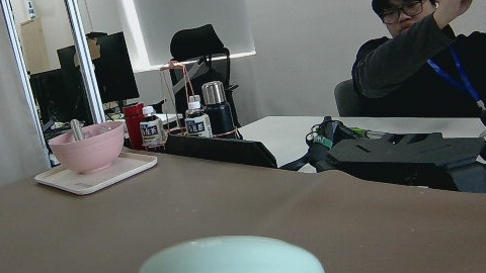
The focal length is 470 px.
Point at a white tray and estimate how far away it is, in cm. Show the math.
Location: (128, 165)
Edge pixels: (48, 185), (156, 162)
Apparent span = √((156 - 48)² + (185 - 162)²) = 110 px
Actual span ≈ 26.7 cm
Distance from the camera = focal length · actual span / apparent span = 470 · 26.7 / 110 = 114.1 cm
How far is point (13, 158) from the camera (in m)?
1.834
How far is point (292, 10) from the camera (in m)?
3.065
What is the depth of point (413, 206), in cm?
62.6
